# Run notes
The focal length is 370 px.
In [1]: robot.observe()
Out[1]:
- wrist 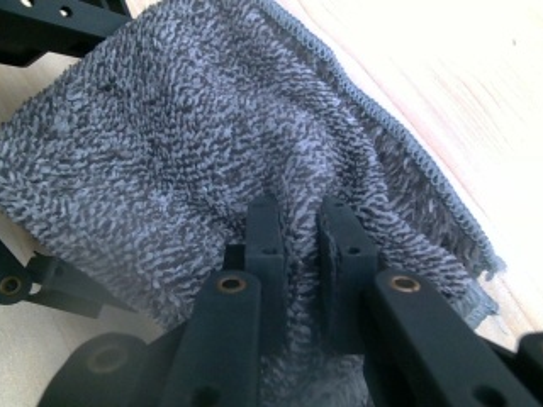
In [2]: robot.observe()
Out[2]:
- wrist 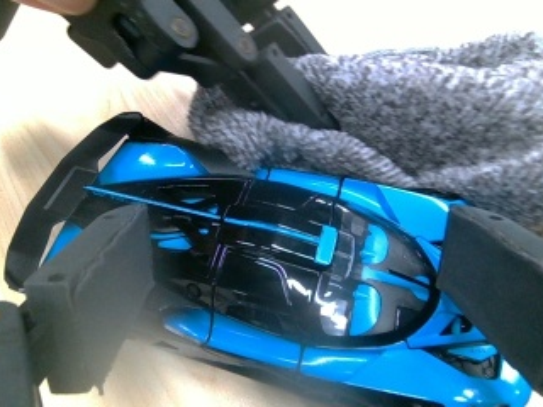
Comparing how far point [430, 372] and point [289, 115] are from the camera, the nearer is point [430, 372].
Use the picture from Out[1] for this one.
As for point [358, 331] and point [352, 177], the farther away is point [352, 177].
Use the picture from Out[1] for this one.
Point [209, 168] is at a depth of 9.0 cm.
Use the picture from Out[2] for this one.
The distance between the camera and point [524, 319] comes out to 6.4 cm.
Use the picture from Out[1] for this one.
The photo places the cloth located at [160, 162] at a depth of 8.9 cm.
